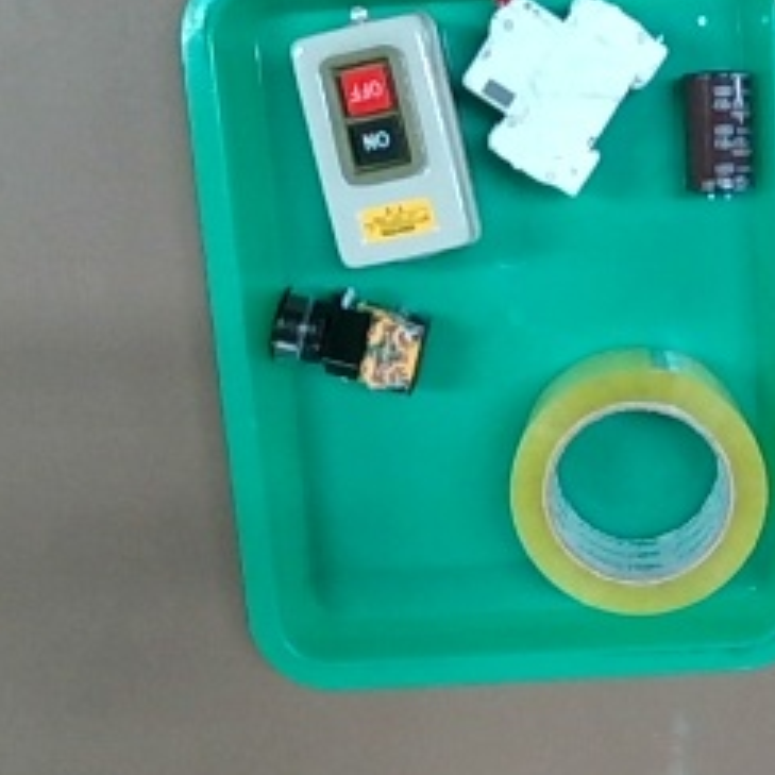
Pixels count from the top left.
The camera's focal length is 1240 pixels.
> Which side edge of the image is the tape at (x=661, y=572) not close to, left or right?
left
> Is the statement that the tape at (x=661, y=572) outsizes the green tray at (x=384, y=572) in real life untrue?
yes
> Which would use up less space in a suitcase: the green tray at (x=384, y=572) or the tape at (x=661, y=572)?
the tape
